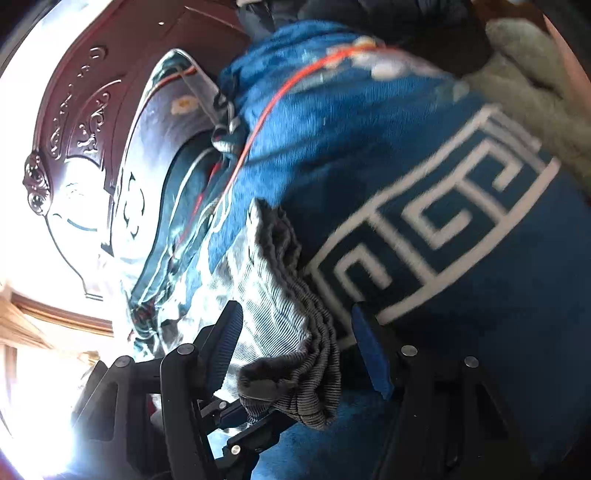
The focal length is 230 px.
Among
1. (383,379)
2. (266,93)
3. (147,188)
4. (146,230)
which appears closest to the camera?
(383,379)

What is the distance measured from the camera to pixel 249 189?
8.71 inches

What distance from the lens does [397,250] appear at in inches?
4.01

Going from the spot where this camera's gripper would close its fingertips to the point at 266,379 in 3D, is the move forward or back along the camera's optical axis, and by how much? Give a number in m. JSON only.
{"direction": "back", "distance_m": 0.038}

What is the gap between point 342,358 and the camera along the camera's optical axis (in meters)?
0.11

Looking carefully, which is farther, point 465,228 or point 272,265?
point 272,265

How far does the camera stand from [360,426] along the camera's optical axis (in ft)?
0.29

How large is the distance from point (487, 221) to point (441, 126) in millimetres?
64

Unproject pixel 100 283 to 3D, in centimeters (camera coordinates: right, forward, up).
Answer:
(-119.3, 101.0, -22.7)

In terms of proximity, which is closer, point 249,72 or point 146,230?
point 249,72

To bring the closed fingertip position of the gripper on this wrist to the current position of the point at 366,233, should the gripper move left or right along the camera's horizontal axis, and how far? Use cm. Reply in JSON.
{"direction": "right", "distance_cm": 3.7}

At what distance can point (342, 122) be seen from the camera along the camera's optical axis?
0.14 m

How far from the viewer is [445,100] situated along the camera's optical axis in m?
0.10

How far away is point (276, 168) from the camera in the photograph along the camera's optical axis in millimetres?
186

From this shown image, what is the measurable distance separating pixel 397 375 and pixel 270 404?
0.07 meters

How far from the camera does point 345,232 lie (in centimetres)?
12.4

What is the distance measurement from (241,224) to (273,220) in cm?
8.5

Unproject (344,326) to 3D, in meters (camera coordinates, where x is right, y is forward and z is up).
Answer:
(0.027, 0.113, -0.042)

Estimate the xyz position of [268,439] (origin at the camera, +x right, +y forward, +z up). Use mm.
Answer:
(-14, 95, -111)

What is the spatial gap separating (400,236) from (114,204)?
2.978ft

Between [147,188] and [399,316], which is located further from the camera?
[147,188]

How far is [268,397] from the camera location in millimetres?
87

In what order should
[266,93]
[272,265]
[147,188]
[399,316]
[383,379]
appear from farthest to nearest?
[147,188], [266,93], [272,265], [399,316], [383,379]

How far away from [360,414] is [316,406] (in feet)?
0.10

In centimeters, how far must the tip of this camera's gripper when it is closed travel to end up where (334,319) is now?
2.4

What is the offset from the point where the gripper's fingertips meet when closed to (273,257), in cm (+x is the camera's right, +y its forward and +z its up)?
(-1.2, 0.1, 3.0)

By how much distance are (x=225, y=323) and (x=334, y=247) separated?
72 mm
